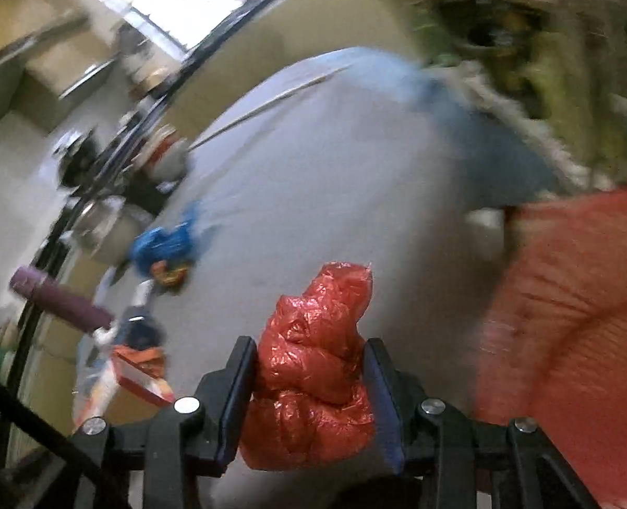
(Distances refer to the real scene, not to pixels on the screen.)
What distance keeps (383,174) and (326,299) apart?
0.436 ft

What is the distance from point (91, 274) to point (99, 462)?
0.985 metres

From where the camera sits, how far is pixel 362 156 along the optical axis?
25.4cm

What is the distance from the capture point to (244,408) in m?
0.093

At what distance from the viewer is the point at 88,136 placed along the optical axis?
113.5 centimetres

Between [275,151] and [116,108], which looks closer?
[275,151]

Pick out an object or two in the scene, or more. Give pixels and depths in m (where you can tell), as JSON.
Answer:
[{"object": "red mesh basket", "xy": [614, 351]}, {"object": "crumpled red plastic bag", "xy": [315, 361], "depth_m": 0.108}]

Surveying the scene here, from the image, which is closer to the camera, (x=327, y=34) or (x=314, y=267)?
(x=314, y=267)

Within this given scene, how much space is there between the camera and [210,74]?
4.583 ft

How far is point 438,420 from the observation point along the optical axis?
71mm

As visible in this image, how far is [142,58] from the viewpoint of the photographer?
1676mm

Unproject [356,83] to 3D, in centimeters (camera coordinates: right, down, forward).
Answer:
(4.9, -19.5, 32.7)

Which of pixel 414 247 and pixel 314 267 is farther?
pixel 314 267

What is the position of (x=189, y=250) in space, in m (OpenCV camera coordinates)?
(-0.153, -0.005, 0.376)

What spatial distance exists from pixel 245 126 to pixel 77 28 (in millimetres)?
2064

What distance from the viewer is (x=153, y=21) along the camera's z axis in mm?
1569

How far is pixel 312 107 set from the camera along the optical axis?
390mm

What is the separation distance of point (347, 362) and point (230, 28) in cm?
163.0
